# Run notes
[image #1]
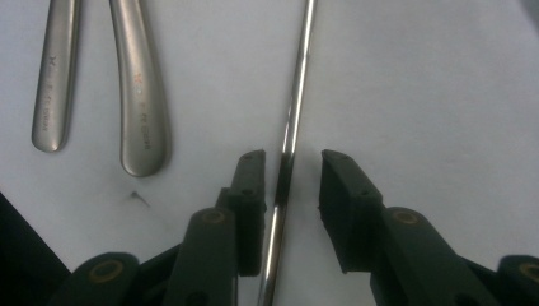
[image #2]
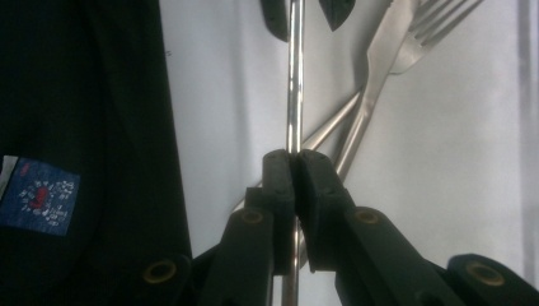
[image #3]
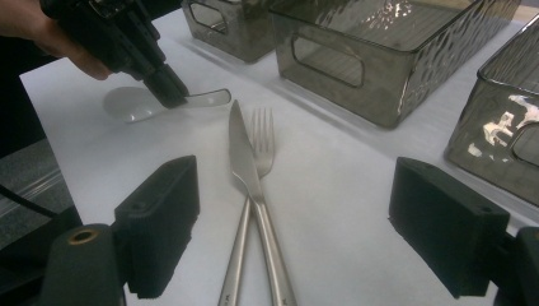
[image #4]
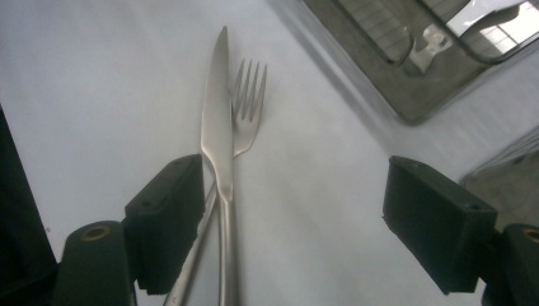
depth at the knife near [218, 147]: 7.3 inches
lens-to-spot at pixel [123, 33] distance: 8.8 inches
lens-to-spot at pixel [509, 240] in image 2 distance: 7.2 inches
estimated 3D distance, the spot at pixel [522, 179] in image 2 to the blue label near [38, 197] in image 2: 13.1 inches
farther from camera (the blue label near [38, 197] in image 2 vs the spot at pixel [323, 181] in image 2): the blue label near [38, 197] in image 2
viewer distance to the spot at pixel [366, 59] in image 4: 7.4 inches
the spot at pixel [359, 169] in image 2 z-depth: 6.8 inches
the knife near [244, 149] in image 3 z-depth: 9.6 inches
